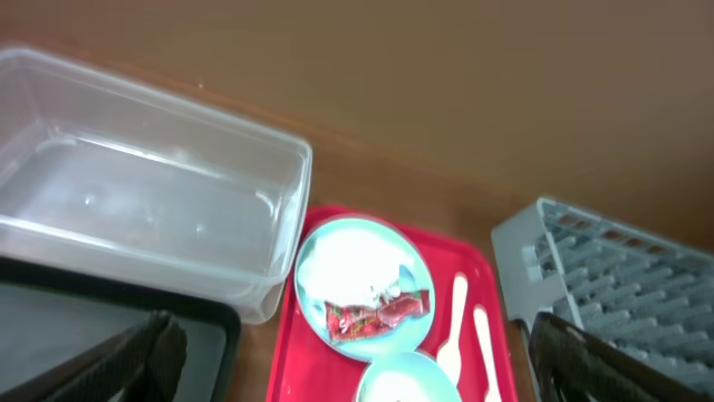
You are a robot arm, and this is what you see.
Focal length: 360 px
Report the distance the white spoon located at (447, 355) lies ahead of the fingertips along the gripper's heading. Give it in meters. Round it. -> 0.24 meters
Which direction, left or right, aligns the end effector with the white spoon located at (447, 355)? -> right
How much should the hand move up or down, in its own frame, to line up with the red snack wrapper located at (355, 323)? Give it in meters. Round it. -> down by 0.23 meters
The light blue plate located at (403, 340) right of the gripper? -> yes
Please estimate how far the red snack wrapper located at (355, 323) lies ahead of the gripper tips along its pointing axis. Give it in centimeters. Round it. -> 23 centimeters
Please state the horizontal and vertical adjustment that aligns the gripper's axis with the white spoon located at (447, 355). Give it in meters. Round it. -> right by 0.11 meters and down by 0.28 meters
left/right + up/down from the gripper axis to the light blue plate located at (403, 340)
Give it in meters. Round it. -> right by 0.05 meters and down by 0.26 meters
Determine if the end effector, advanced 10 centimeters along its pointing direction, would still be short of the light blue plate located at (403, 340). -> yes
